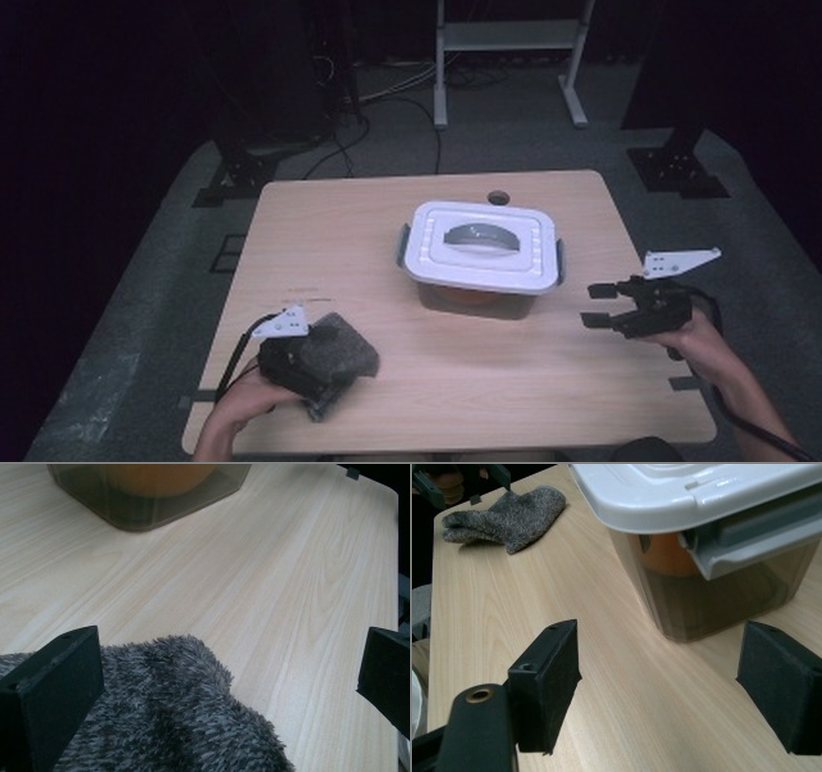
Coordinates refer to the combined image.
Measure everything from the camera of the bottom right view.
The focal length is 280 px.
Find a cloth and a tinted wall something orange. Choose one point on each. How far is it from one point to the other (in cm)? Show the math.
Cloth: pixel (512, 516), depth ≈ 41.7 cm
Tinted wall something orange: pixel (662, 554), depth ≈ 15.8 cm
Gap in the image plane ≈ 22.9 cm
Depth gap = 41.7 - 15.8 = 25.9 cm
Straight-line distance = √(gap in the image plane² + depth gap²) = √(22.9² + 25.9²) = 34.6 cm
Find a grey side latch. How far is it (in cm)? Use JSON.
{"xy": [784, 527], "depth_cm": 13.4}
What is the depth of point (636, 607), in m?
0.271
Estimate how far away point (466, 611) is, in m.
0.322
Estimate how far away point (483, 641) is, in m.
0.284
